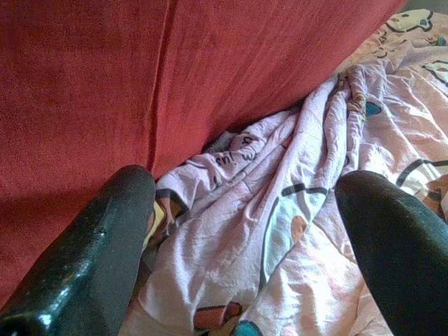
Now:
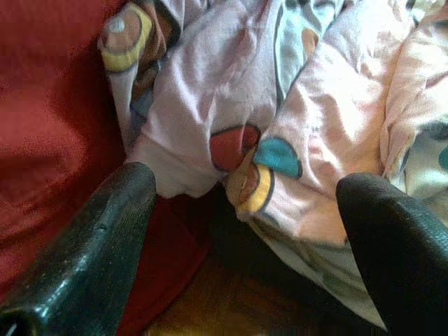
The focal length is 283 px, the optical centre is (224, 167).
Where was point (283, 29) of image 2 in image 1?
[276, 214]
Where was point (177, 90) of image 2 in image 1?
[174, 269]
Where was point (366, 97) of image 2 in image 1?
[343, 284]
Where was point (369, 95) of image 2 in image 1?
[346, 282]
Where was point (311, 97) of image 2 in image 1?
[290, 285]
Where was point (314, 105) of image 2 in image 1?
[292, 292]
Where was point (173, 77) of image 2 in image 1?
[173, 256]
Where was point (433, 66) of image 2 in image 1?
hidden
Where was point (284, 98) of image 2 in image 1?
[267, 281]
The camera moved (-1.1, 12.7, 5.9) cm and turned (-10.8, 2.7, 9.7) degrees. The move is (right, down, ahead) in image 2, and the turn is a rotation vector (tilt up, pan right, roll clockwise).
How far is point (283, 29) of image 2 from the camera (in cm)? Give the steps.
Match in image 1: (276, 214)
Lens distortion: small
With the camera's turn undone = (276, 214) rotated by (10.8, -2.7, -9.7) degrees = (264, 152)
Parallax in y = 152 - 29 = 123 px
Pixels from centre = 152 - 167 = -15 px
Depth = (focal length * move down - pixels from centre * move ahead) / parallax = (283 * 12.7 - (-15) * 5.9) / 123 = (3594.1 - (-88.5)) / 123 = 3682.6 / 123 = 29.9 cm
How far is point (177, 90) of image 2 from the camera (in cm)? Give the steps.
Match in image 1: (174, 269)
Lens distortion: small
With the camera's turn undone = (174, 269) rotated by (10.8, -2.7, -9.7) degrees = (176, 220)
Parallax in y = 220 - 90 = 130 px
Pixels from centre = 220 - 167 = 53 px
Depth = (focal length * move down - pixels from centre * move ahead) / parallax = (283 * 12.7 - 53 * 5.9) / 130 = (3594.1 - 312.7) / 130 = 3281.4 / 130 = 25.2 cm
